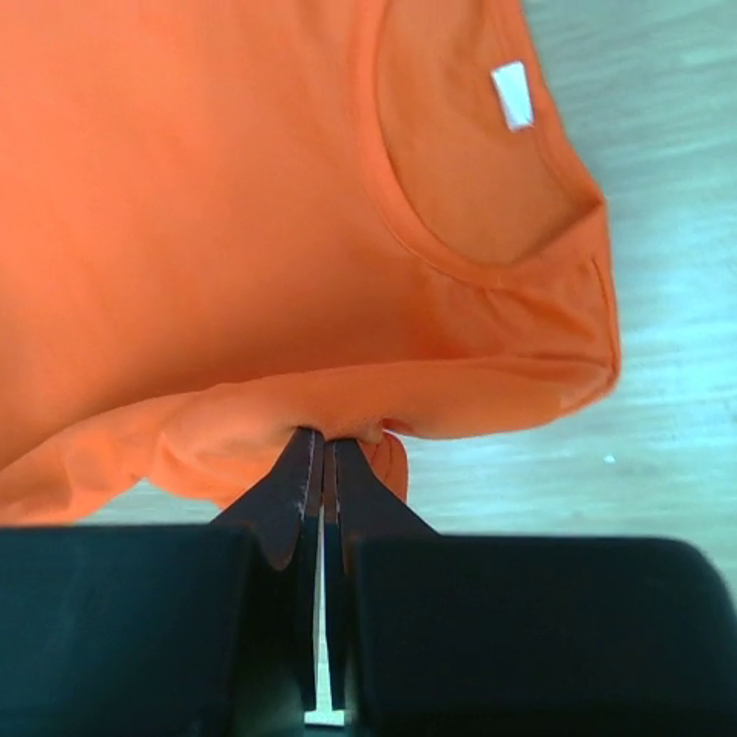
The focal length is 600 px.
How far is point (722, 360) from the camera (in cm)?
26.6
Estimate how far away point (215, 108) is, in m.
0.30
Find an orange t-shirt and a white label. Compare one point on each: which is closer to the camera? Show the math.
Orange t-shirt: at (157, 234), depth: about 32.5 cm
White label: at (508, 77), depth: about 26.0 cm
Depths: 26.0 < 32.5
Closer: white label
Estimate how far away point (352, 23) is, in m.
0.28
